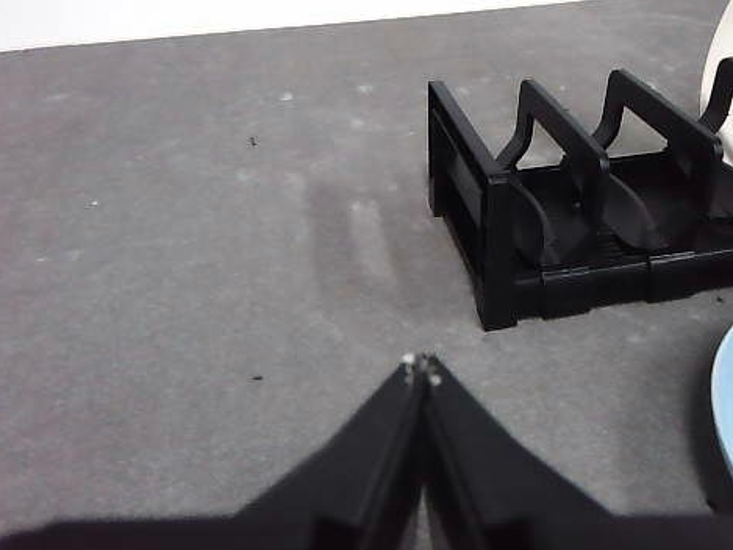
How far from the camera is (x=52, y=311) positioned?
1.172 ft

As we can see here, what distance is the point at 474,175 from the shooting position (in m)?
0.307

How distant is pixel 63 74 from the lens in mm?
652

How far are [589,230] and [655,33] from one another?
45.2cm

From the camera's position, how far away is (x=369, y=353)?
317 mm

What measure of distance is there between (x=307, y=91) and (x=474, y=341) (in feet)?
1.111

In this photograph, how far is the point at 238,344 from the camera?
1.074 ft

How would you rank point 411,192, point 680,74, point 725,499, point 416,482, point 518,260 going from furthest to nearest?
1. point 680,74
2. point 411,192
3. point 518,260
4. point 725,499
5. point 416,482

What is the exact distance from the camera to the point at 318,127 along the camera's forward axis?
52.5 centimetres

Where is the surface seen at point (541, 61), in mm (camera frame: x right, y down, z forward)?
(157, -192, 621)

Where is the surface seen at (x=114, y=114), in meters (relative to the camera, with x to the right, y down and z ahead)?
(-0.194, -0.124, 0.562)

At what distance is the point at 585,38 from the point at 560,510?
67.1cm

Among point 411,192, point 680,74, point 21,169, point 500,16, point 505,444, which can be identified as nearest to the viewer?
point 505,444

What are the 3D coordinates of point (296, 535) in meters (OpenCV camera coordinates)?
(-0.005, 0.020, 0.057)

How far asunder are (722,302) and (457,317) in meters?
0.128

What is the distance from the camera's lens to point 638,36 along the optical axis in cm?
66.0

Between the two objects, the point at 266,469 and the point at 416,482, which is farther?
the point at 266,469

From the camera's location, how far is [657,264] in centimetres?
32.2

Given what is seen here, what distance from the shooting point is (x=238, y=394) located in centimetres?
30.2

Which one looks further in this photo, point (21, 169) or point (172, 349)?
point (21, 169)

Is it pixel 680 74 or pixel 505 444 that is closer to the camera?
pixel 505 444

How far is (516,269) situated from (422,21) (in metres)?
0.491

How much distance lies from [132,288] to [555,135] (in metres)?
0.225
